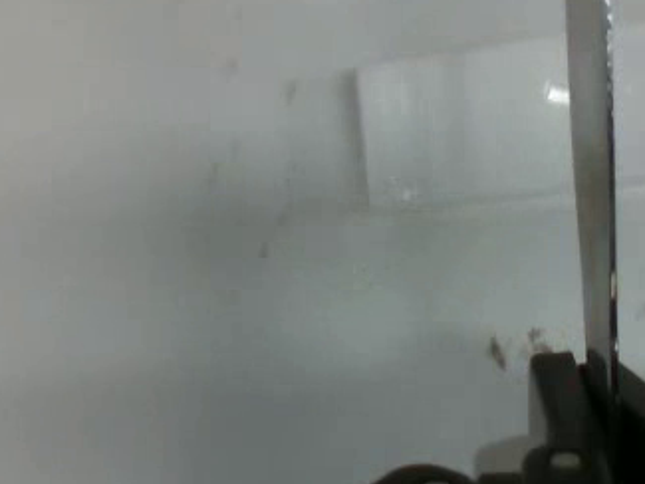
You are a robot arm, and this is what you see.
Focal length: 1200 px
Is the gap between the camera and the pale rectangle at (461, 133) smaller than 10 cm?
No

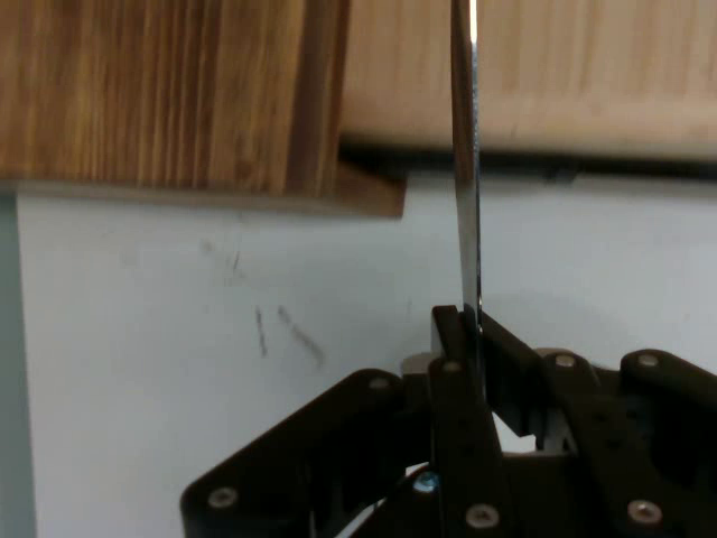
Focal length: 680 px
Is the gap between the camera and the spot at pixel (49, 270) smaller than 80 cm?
Yes

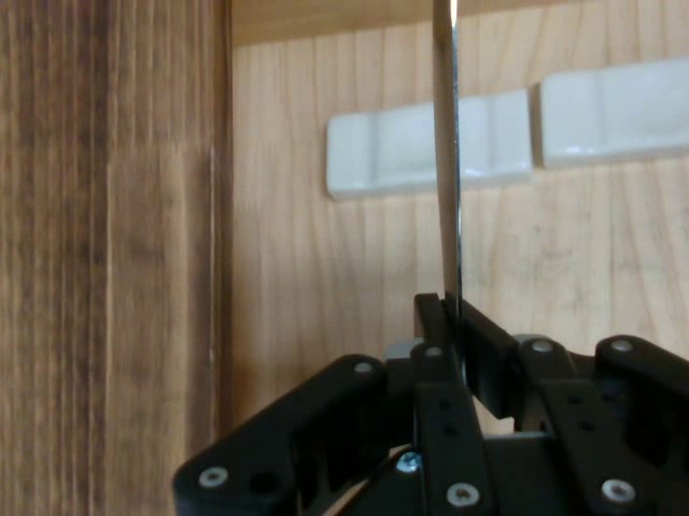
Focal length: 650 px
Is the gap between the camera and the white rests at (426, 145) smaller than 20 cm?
No

